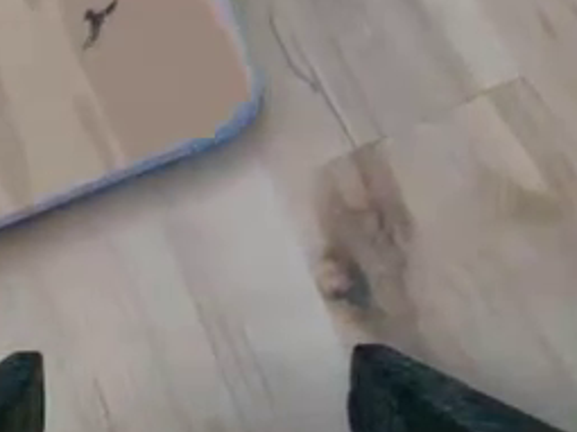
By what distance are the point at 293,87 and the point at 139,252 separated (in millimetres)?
39

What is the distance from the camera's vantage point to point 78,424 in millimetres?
115

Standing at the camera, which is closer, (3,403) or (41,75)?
(3,403)

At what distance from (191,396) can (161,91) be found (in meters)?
0.052

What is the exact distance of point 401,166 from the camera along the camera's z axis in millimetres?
124

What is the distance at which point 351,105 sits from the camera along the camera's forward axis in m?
0.129

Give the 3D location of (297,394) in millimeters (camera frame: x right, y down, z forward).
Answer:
(1, 27, 113)

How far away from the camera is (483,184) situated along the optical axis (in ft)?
0.396

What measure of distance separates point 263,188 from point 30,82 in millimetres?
48

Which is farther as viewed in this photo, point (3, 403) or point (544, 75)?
point (544, 75)

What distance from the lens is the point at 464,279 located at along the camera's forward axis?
0.116 metres

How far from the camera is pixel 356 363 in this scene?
0.108 meters

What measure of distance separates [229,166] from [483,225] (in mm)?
42

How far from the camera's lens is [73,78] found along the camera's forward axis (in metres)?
0.131

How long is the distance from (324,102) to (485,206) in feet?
0.103

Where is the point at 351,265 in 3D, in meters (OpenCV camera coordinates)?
(0.009, 0.008, 0.119)

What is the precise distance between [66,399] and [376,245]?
0.185ft

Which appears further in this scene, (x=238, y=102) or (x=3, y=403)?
(x=238, y=102)

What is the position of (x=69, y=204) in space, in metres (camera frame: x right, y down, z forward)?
(-0.040, -0.002, 0.131)

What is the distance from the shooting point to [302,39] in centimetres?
13.5

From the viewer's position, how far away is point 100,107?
128 millimetres
